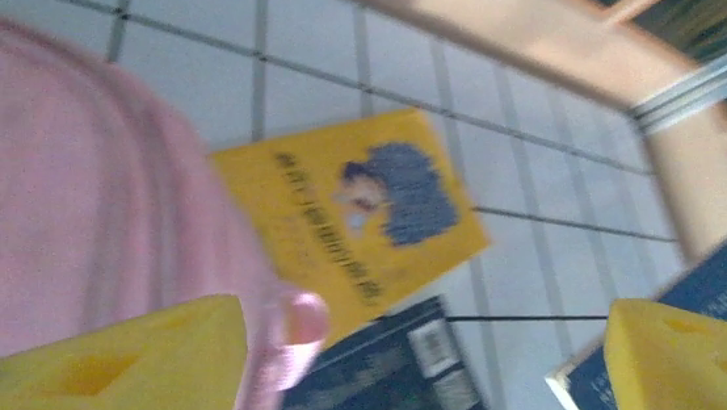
Q1. what is distance of the yellow book seen at (x=360, y=208) to the camera
(Unit: inches) Digits only.
A1. 15.3

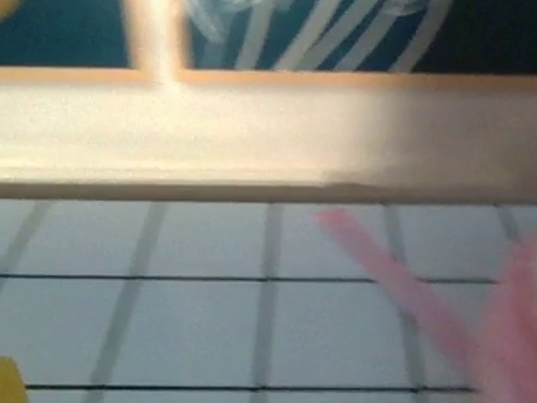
Q2. what is distance of the pink strap to the camera
(Unit: inches) Digits only.
A2. 19.0

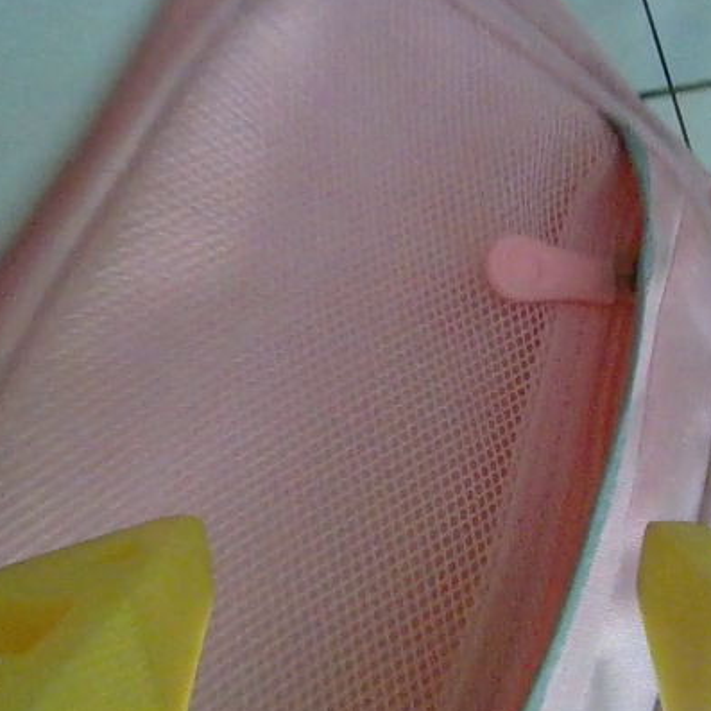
Q3. what is distance of the bag seen at (x=375, y=291) to the camera
(Unit: inches) Digits only.
A3. 5.5

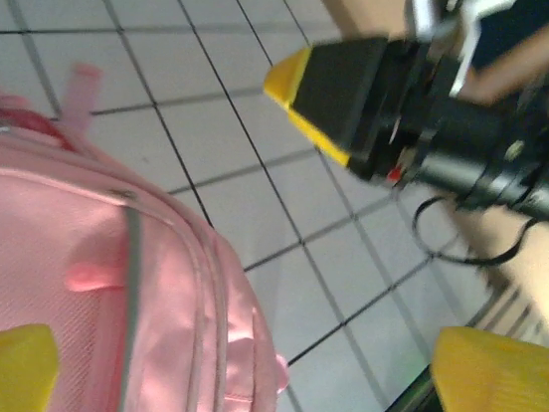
Q4. what is distance of the pink fabric seen at (x=27, y=236) to the camera
(Unit: inches) Digits only.
A4. 7.7

